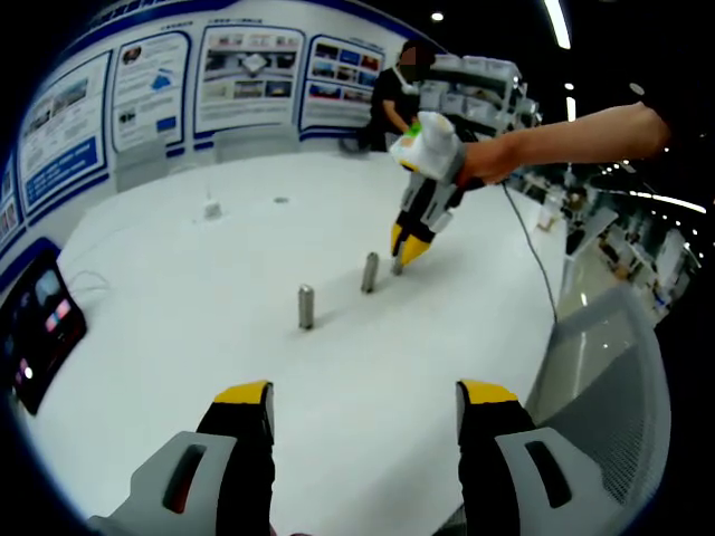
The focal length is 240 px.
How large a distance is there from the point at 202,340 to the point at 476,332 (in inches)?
13.13

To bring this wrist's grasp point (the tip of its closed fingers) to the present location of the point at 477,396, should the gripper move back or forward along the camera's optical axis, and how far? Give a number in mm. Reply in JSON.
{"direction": "back", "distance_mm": 34}

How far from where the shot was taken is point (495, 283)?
38.0 cm

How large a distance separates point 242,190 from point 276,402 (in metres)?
0.565

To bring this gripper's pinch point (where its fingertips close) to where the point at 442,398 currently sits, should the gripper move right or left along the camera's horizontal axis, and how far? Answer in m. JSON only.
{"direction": "right", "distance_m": 0.078}

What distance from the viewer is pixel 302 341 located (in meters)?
0.239

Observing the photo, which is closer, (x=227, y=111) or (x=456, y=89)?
(x=227, y=111)

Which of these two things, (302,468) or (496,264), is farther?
(496,264)

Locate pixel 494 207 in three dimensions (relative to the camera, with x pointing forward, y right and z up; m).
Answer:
(0.814, 0.531, 0.265)

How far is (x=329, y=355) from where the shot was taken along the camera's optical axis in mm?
230

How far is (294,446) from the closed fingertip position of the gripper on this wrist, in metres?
0.107

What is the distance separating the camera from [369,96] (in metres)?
2.174

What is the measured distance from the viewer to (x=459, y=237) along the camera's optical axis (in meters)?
0.505

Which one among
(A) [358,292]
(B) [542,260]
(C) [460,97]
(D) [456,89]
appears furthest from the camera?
(D) [456,89]

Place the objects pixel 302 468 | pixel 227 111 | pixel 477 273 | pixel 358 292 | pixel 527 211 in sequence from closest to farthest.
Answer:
pixel 302 468 < pixel 358 292 < pixel 477 273 < pixel 527 211 < pixel 227 111

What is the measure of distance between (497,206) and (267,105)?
2.008 m

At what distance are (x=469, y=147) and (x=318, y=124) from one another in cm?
234.6

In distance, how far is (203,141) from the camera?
1.436 meters

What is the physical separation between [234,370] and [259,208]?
38.2 cm

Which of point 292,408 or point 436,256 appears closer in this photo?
point 292,408

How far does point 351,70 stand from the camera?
181.9 centimetres

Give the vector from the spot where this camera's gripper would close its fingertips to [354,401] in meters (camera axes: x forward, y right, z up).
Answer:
(0.078, -0.009, -0.058)

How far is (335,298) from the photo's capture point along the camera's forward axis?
29.6 cm

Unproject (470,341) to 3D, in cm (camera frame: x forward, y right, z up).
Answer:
(26.8, 13.8, -8.5)

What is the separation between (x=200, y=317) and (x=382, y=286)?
0.800 feet

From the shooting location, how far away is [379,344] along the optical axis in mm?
250

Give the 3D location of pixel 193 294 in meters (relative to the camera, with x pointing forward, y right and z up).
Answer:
(0.257, -0.221, -0.027)
